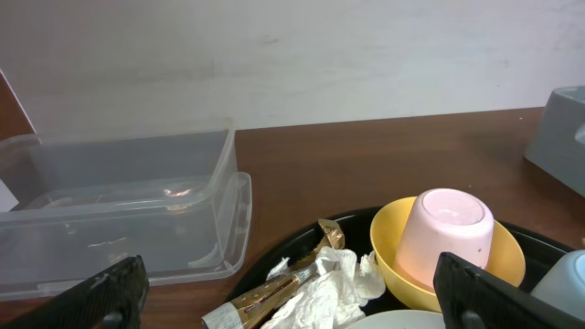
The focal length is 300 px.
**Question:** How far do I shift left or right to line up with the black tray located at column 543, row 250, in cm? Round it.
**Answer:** right by 24

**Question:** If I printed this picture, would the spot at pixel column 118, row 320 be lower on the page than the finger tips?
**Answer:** yes

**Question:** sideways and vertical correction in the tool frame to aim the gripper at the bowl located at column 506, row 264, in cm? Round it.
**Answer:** right by 17; down by 10

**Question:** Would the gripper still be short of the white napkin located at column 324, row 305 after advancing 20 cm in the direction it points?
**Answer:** no

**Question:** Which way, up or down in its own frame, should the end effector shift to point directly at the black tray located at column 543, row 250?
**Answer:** down

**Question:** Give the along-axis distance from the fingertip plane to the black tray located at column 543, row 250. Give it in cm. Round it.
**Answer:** 15

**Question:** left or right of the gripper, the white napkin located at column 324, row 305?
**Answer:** right

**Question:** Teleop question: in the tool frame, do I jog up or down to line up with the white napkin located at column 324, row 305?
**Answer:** down

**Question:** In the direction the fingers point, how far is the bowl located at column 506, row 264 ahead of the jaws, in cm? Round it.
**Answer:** 11

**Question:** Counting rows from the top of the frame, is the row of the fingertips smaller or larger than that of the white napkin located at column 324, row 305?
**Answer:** smaller

